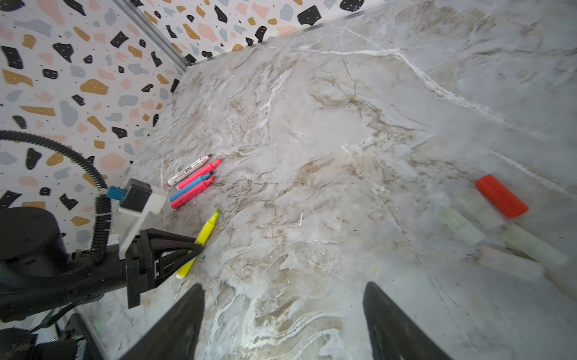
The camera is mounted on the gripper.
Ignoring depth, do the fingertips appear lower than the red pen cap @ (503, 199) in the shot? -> Yes.
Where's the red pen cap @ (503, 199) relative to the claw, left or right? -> From what I can see, right.
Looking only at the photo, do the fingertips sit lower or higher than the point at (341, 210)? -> The fingertips are lower in the photo.
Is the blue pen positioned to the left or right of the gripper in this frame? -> Left!
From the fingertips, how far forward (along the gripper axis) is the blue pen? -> It's 0.307 meters.
